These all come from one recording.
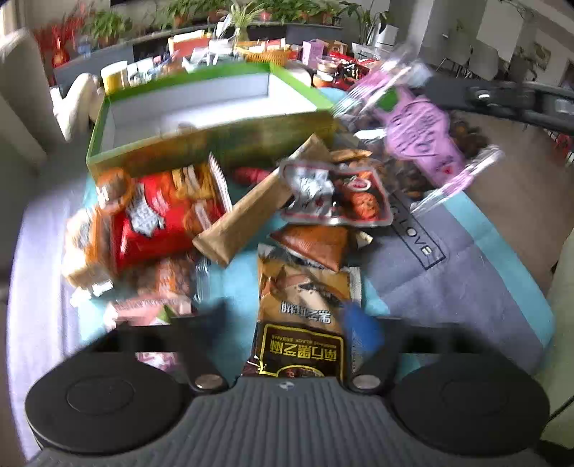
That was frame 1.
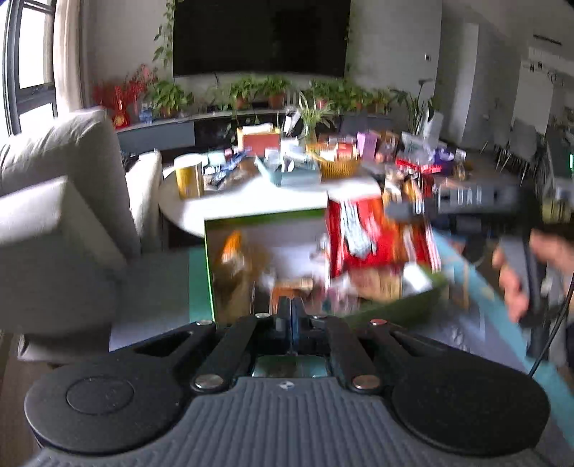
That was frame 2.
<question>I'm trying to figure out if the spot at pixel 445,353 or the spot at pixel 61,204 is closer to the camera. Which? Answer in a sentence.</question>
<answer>That's the spot at pixel 445,353.</answer>
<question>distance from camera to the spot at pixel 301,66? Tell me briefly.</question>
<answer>Somewhere near 210.7 centimetres.</answer>
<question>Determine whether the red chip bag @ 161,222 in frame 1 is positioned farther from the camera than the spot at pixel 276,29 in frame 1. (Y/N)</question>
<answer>N</answer>
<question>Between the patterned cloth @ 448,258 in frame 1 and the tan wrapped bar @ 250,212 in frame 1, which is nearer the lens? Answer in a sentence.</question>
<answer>The closer one is the tan wrapped bar.</answer>
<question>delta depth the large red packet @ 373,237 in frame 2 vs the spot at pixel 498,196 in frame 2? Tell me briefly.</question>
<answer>By about 10.0 centimetres.</answer>
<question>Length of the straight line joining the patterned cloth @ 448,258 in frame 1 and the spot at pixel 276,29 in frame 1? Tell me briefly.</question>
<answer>Looks like 254.3 centimetres.</answer>
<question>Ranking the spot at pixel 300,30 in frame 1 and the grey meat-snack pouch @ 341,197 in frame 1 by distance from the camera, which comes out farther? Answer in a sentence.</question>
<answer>That's the spot at pixel 300,30 in frame 1.</answer>
